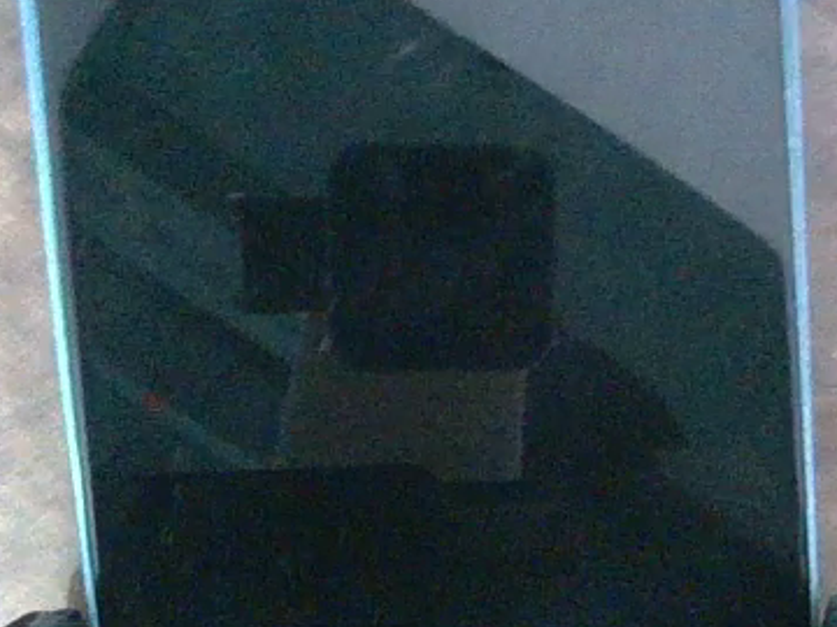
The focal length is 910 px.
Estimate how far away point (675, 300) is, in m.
0.09
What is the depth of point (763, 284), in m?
0.09
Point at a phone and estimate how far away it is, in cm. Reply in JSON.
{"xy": [410, 56], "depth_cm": 8.6}
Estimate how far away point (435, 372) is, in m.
0.09
